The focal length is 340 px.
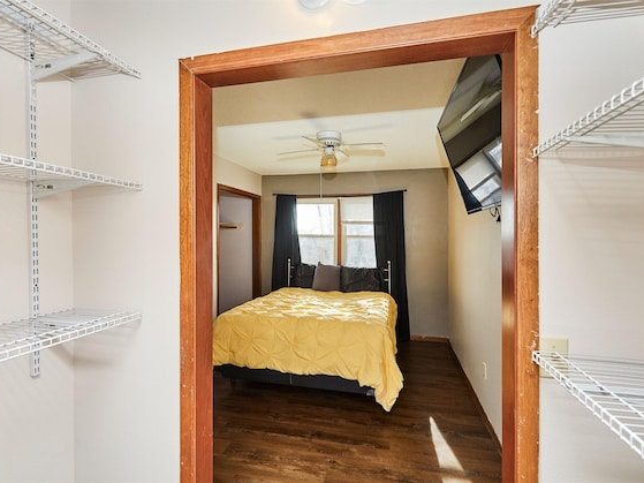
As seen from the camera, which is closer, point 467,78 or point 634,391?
point 634,391

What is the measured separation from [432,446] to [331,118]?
2.62m

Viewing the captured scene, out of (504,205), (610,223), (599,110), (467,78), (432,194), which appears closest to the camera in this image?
(599,110)

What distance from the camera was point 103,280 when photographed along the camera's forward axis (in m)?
1.27

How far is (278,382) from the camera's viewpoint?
10.0 feet

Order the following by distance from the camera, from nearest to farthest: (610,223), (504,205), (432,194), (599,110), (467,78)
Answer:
(599,110) < (610,223) < (504,205) < (467,78) < (432,194)

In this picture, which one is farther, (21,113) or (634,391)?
(21,113)

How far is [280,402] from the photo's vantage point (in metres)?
2.98

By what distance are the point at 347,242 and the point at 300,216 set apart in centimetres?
89

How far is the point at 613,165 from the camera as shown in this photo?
91 cm

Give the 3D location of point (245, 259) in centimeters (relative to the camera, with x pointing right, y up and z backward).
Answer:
(-124, -30, -555)

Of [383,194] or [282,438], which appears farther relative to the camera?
[383,194]

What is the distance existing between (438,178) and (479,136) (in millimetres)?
3292

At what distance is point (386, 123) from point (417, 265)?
2.63 m

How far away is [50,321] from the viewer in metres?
1.11

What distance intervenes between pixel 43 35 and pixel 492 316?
2.85 meters

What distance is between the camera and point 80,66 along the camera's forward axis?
1202mm

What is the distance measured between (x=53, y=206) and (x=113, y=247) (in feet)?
0.82

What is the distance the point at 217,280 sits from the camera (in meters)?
4.26

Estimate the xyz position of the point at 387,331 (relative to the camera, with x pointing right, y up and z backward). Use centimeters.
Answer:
(56, -76, -293)

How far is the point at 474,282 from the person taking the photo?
3237 millimetres

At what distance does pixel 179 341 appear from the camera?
46.8 inches

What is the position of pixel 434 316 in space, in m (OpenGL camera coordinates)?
(1.66, -1.10, -5.07)
